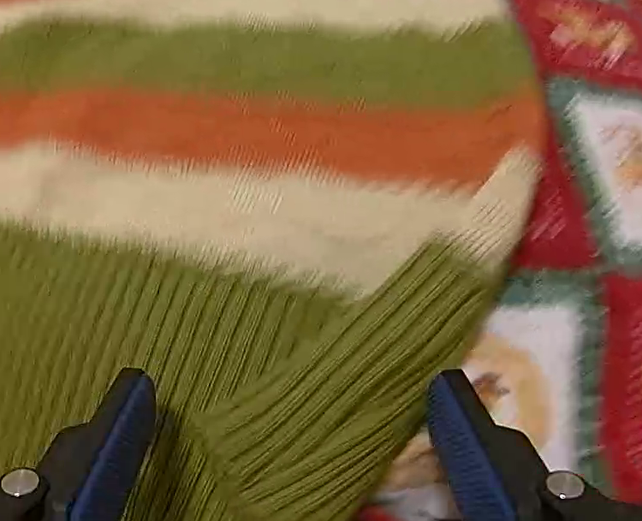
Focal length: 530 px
Q1. Pick the nearer of the surface at (x=294, y=340) and the surface at (x=248, y=174).
A1. surface at (x=294, y=340)

Q2. Let me check the distance from the surface at (x=614, y=369) to the surface at (x=565, y=384). Answer in inches. Digits only.
A2. 0.7

Q3. How far from the surface at (x=248, y=174) is the surface at (x=335, y=252) (inches)? Digits only.
A3. 1.6

